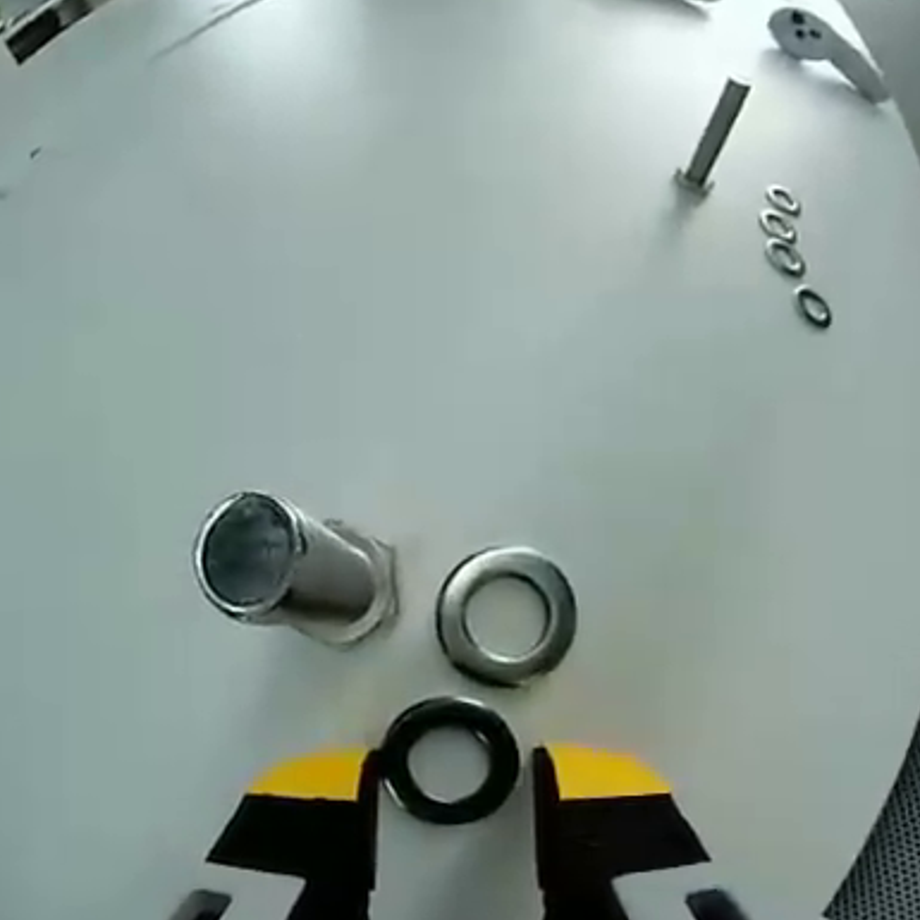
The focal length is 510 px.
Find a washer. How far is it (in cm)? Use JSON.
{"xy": [493, 565], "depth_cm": 13.3}
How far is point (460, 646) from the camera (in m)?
0.13
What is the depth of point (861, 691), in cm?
12.3
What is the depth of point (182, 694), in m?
0.13
